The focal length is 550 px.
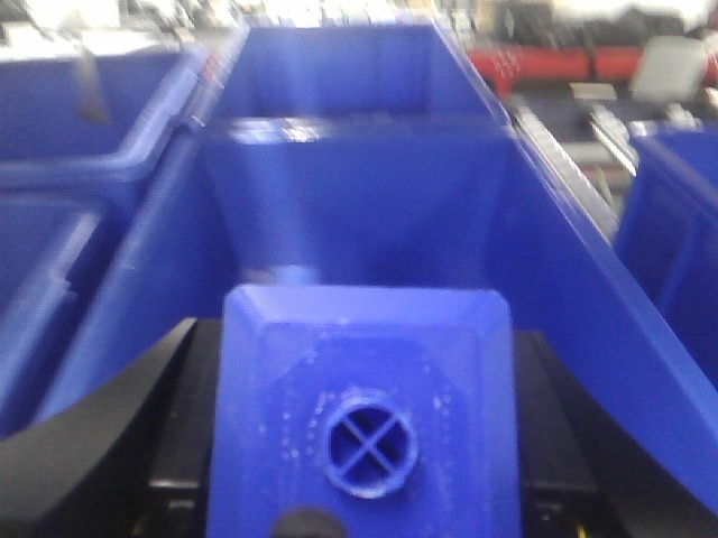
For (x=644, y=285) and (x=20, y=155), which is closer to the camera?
(x=644, y=285)

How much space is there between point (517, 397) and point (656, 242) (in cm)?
53.8

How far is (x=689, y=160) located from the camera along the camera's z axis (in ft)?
2.005

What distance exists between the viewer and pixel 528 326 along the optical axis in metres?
0.507

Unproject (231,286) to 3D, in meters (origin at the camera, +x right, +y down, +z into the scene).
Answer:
(-0.130, 0.047, 0.621)

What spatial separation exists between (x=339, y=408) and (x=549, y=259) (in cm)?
42.7

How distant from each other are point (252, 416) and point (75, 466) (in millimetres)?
23

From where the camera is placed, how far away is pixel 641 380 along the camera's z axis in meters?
0.338

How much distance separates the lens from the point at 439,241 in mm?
627

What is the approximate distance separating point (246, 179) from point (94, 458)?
1.711 ft

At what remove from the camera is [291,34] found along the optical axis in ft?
3.091

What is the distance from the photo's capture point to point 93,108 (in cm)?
70.0

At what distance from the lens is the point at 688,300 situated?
1.645 ft

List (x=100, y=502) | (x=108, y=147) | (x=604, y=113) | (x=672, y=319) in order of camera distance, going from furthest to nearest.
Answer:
(x=604, y=113), (x=108, y=147), (x=672, y=319), (x=100, y=502)

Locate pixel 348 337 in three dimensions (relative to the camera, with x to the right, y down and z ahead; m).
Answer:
(0.000, 0.014, 0.082)

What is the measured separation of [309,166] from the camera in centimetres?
57.2

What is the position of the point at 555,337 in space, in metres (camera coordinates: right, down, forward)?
(0.169, 0.076, 0.452)

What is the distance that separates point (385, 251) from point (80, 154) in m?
0.445

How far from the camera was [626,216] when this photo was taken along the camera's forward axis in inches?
23.18

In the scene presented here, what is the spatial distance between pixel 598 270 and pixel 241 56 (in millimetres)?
632

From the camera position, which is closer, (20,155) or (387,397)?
(387,397)

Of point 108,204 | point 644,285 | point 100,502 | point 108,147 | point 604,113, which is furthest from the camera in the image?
point 604,113

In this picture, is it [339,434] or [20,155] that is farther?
[20,155]
